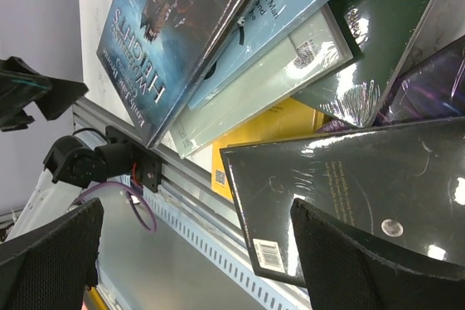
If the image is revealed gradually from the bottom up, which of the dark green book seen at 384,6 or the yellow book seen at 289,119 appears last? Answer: the dark green book
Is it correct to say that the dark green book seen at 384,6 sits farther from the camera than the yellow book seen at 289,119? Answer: no
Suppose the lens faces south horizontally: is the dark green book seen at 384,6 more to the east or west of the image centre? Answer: west
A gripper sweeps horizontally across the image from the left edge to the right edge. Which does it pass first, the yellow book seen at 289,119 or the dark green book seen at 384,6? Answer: the yellow book
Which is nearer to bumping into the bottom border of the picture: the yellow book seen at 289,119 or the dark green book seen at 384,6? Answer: the yellow book
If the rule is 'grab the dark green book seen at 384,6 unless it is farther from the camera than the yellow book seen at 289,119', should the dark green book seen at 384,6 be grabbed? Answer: yes
